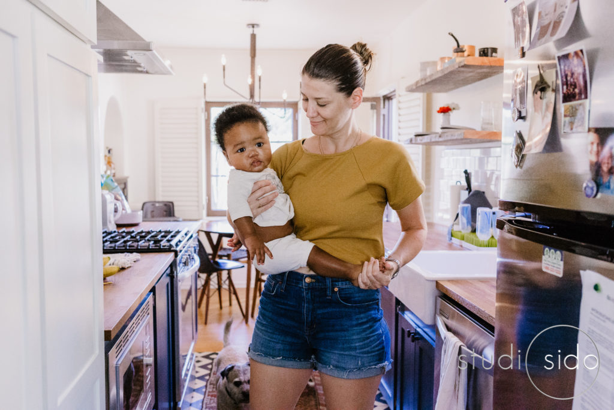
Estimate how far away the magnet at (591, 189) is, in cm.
77.2
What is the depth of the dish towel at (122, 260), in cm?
210.4
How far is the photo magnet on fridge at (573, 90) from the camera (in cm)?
81.1
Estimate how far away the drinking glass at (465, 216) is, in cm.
273.0
